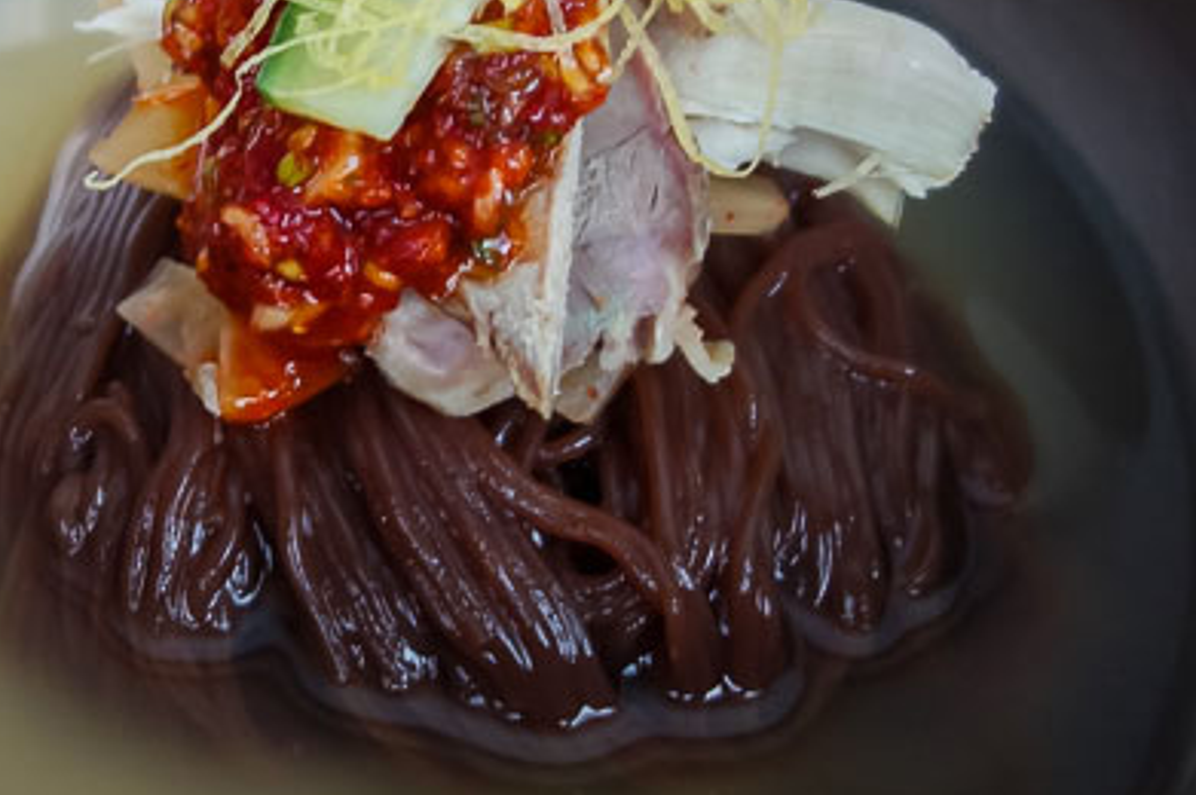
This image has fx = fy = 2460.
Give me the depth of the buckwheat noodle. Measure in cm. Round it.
22 cm
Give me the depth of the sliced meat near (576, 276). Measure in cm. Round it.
22 cm
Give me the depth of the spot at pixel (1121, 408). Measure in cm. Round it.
22 cm
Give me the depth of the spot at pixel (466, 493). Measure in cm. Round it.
22 cm
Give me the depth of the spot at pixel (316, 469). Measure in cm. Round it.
23 cm
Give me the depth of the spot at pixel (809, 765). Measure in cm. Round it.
21 cm
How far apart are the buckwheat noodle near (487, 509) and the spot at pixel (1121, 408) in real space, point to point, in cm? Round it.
6 cm
